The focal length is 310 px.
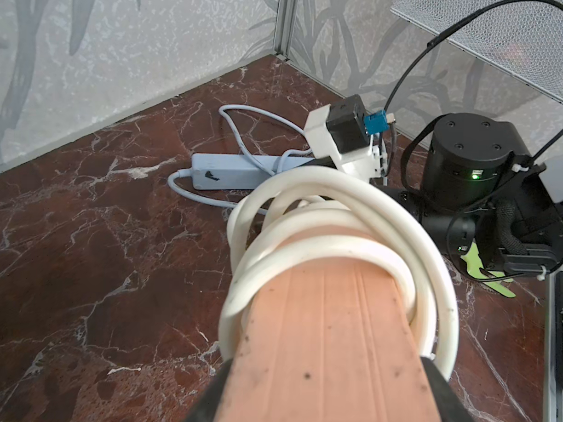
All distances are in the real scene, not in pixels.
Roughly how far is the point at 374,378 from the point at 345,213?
5.3 centimetres

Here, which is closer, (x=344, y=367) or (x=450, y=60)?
(x=344, y=367)

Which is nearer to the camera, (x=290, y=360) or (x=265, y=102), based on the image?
(x=290, y=360)

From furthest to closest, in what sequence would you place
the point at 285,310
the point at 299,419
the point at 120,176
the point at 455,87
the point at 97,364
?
the point at 455,87 > the point at 120,176 > the point at 97,364 > the point at 285,310 > the point at 299,419

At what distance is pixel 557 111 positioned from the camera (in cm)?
52.3

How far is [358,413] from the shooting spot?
6.5 cm

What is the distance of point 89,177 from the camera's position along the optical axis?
456 millimetres

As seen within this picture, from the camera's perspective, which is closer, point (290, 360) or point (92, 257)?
point (290, 360)

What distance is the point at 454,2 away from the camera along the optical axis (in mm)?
520

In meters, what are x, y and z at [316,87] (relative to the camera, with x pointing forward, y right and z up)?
(0.698, 0.084, 0.267)

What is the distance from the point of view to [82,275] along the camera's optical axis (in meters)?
0.38

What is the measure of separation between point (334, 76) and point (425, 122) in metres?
0.26

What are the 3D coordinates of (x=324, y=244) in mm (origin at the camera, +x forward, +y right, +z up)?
(101, 15, -10)

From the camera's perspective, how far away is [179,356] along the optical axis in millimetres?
341

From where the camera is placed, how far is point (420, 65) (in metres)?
0.64

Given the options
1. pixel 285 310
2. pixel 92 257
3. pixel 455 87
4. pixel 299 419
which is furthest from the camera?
pixel 455 87

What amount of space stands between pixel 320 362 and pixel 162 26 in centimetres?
60.3

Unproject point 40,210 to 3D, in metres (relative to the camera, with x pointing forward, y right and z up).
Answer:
(0.416, -0.280, 0.002)

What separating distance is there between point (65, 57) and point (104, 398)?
1.322 feet

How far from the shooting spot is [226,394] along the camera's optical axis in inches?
2.95

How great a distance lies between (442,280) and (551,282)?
0.56 meters

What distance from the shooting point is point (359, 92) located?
0.76 metres

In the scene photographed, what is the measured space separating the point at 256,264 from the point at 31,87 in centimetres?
49.3
